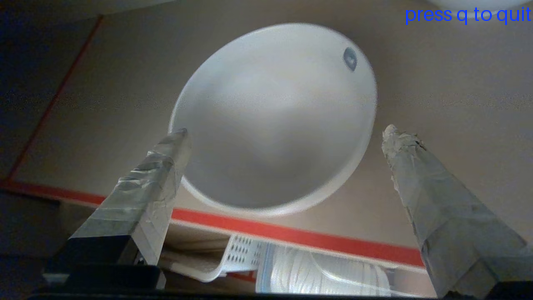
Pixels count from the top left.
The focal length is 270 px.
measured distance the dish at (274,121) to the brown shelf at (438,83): 0.113 metres
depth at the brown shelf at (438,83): 0.178 metres
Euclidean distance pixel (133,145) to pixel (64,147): 0.102 metres
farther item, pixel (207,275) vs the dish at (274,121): pixel (207,275)
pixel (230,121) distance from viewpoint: 0.181 metres
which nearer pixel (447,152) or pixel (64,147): pixel (447,152)
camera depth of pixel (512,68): 0.166 metres
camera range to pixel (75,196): 0.255 metres
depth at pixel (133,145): 0.253 metres
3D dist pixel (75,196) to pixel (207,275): 0.228 metres
